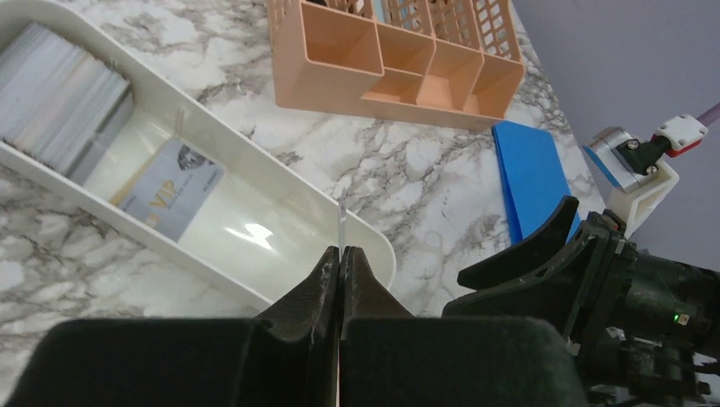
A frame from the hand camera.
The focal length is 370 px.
The z-distance from the camera to point 400,310 is 83 mm.
Along the depth axis, point 447,94 lies beyond point 225,36 by 118 mm.
Of point 132,224 and point 267,106, the camera is closer to point 132,224.
